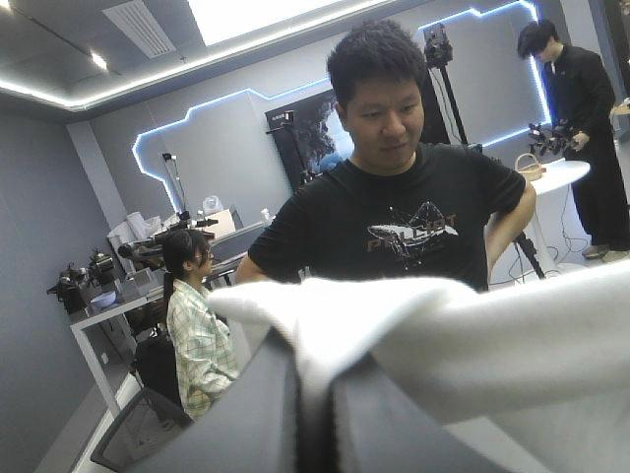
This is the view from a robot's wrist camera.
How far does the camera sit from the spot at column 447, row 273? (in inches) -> About 32.1 in.
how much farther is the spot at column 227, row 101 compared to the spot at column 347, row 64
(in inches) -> About 145.9 in.
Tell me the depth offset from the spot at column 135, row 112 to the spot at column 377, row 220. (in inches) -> About -143.8 in.
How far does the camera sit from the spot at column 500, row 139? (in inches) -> About 169.9 in.
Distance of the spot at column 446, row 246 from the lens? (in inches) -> About 31.9 in.
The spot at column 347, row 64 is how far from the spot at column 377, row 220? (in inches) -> About 10.0 in.
